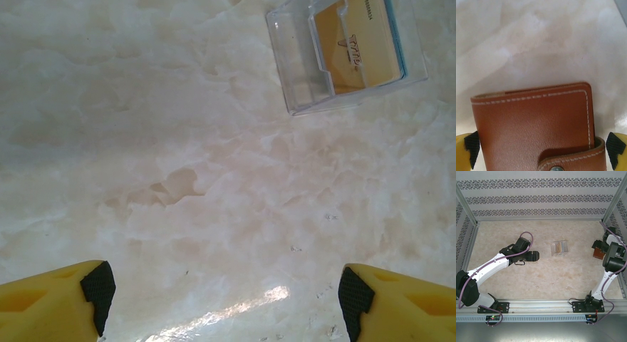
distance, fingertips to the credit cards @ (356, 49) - 24.7 cm
